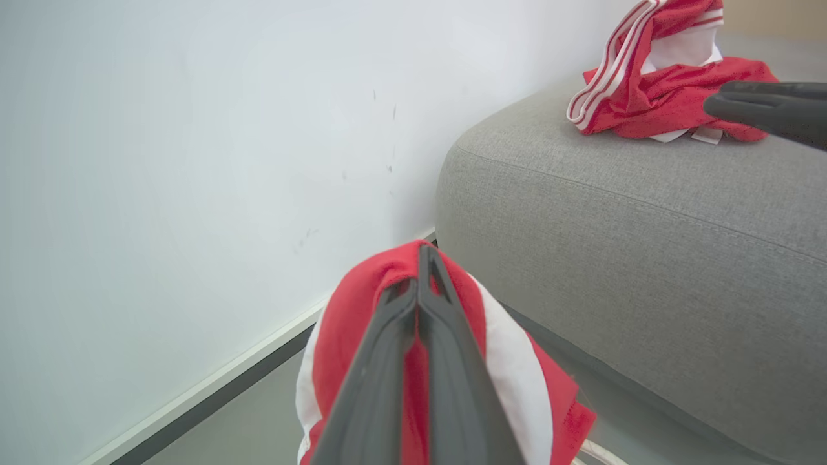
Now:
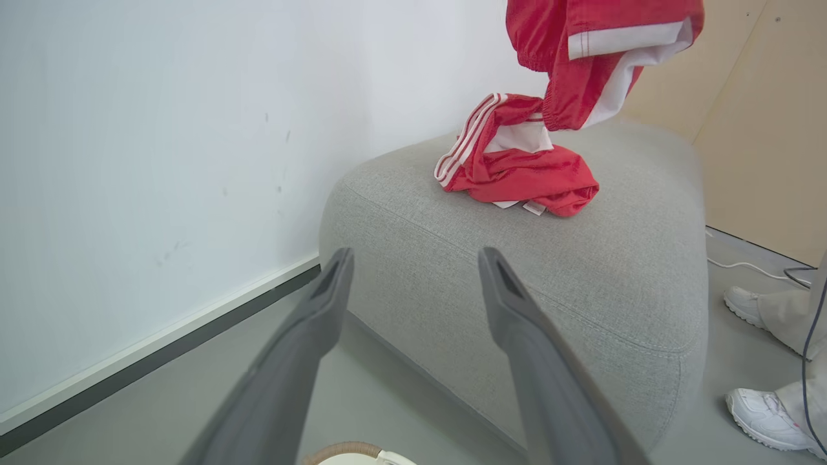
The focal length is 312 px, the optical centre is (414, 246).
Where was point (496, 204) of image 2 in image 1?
[656, 138]
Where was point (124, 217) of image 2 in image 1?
[260, 209]
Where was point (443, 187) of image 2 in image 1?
[581, 130]
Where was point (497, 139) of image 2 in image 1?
[651, 56]
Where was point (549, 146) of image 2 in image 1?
[717, 56]
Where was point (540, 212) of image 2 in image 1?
[717, 140]
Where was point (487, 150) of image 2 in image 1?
[642, 70]
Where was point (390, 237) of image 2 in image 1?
[525, 195]
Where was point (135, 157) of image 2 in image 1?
[264, 150]
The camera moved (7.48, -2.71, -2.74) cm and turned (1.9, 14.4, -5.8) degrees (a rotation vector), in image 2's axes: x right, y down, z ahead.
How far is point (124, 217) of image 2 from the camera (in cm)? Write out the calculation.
Same point in image 1: (260, 209)
Lens distortion: too large to triangulate
Depth ≈ 40.1 cm
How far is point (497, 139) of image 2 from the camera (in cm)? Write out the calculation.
Same point in image 1: (651, 56)
Lens distortion: too large to triangulate
Depth ≈ 40.2 cm
